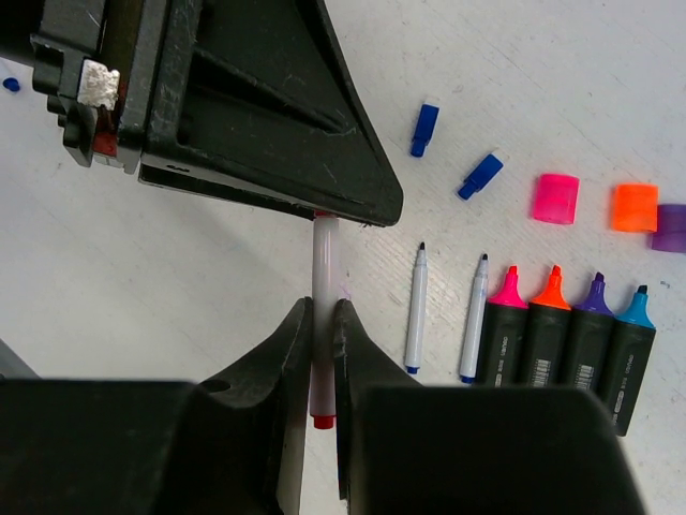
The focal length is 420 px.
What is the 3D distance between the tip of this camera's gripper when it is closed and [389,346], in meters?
0.150

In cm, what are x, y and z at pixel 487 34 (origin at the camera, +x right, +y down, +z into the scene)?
(10.3, -16.3, 29.6)

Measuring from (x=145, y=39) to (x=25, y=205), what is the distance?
290mm

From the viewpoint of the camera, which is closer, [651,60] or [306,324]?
[306,324]

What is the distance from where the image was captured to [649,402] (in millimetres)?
281

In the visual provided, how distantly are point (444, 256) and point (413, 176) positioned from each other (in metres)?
0.060

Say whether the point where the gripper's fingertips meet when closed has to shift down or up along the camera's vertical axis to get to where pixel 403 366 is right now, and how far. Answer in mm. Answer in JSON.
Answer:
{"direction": "down", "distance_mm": 54}

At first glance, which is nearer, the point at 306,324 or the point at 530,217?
the point at 306,324

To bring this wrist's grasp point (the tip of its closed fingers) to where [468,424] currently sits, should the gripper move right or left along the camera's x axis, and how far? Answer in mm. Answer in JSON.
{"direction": "right", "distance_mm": 16}

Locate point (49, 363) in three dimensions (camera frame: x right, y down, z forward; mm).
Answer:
(-209, 71, 296)

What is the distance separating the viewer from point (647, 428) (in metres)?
0.280

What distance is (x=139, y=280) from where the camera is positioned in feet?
0.972

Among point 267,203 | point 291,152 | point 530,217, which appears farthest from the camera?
point 530,217

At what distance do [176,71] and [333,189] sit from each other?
5.3 centimetres

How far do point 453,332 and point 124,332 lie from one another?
23.0cm

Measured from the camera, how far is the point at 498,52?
11.64 inches

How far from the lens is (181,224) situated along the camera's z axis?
297mm

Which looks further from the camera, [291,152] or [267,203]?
[267,203]

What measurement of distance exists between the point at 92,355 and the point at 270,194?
0.254m

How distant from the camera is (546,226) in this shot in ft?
0.948

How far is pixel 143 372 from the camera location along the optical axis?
0.293 meters

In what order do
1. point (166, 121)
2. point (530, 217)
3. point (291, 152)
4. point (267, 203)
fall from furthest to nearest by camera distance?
point (530, 217), point (267, 203), point (291, 152), point (166, 121)

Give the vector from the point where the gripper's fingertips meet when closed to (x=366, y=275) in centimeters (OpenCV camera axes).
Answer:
(2.2, -0.9, 14.2)

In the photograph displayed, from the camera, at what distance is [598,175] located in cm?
29.0

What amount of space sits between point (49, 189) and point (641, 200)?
41.2cm

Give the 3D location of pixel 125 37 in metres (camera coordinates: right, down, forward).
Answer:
(-0.046, -0.048, 0.087)

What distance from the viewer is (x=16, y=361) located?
0.306 meters
